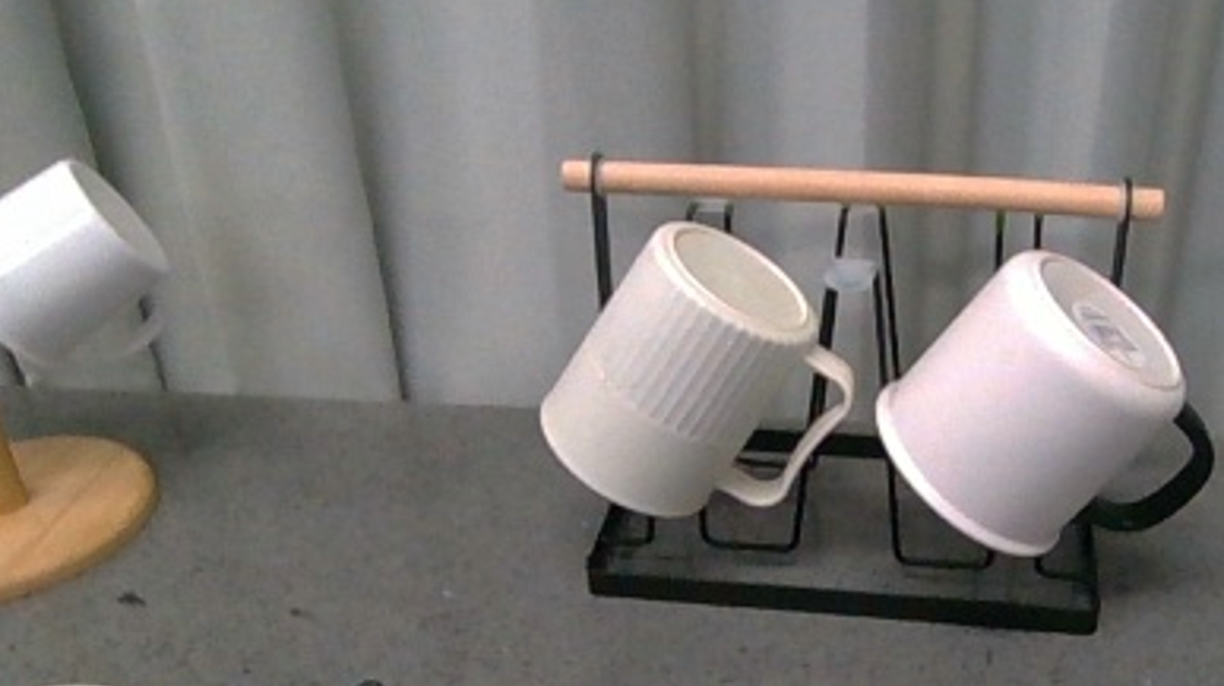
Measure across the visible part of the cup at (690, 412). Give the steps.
Physical span ≈ 11.4 cm
Edge pixels: (627, 508), (783, 274)
Span in pixels = √((783 - 627)² + (508 - 274)²) = 281 px
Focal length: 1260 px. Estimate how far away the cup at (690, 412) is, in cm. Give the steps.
Depth = focal length × physical span / span in pixels = 1260 × 11.4 / 281 = 51.1 cm
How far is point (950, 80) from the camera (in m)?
0.64
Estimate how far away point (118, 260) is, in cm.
54.5
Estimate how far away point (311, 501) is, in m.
0.63
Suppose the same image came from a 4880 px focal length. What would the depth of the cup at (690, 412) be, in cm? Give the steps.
Depth = focal length × physical span / span in pixels = 4880 × 11.4 / 281 = 198.0 cm
